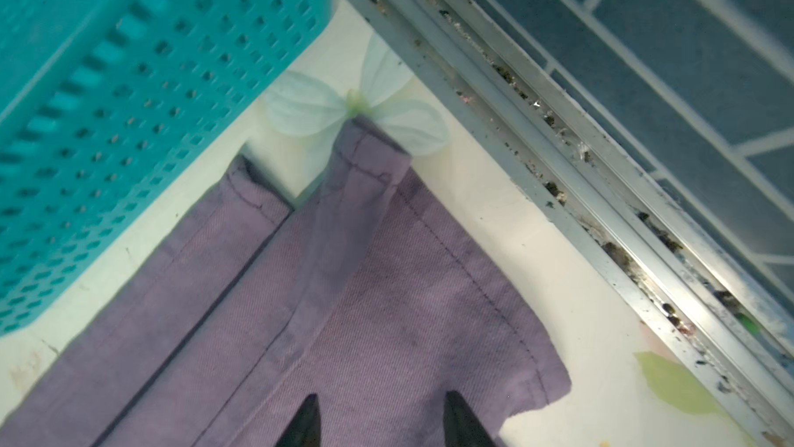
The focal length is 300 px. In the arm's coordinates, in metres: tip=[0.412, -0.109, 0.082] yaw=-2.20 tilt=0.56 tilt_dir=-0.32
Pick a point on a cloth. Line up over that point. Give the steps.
Cloth: at (373, 313)
Spot straight below the gripper: (399, 342)
Gap right in the image ~ -0.015 m
Gap up in the image ~ 0.014 m
Image right, in the arm's axes = (cos(yaw), sin(yaw)) = (cos(-2.20), sin(-2.20)) = (-0.589, -0.808)
Image up, in the arm's axes = (-sin(yaw), cos(yaw)) = (0.808, -0.589)
Move = gap right * image right + gap up * image up = -0.015 * (-0.589, -0.808) + 0.014 * (0.808, -0.589) = (0.020, 0.004) m
New position = tip + move = (0.412, -0.109) + (0.020, 0.004) = (0.432, -0.105) m
Length of the move = sqrt(0.020**2 + 0.004**2) = 0.02040 m
Already lined up (within 0.02 m)? 0.02040 >= 0.02, so no
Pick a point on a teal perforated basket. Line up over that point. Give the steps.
Teal perforated basket: at (109, 62)
Spot straight below the gripper: (399, 342)
Gap right in the image ~ -0.082 m
Gap up in the image ~ 0.100 m
Image right, in the arm's axes = (cos(yaw), sin(yaw)) = (cos(-2.20), sin(-2.20)) = (-0.589, -0.808)
Image up, in the arm's axes = (-sin(yaw), cos(yaw)) = (0.808, -0.589)
Move = gap right * image right + gap up * image up = -0.082 * (-0.589, -0.808) + 0.100 * (0.808, -0.589) = (0.129, 0.007) m
New position = tip + move = (0.412, -0.109) + (0.129, 0.007) = (0.541, -0.102) m
Length of the move = sqrt(0.129**2 + 0.007**2) = 0.129 m
Already lined up (within 0.02 m)? 0.129 >= 0.02, so no
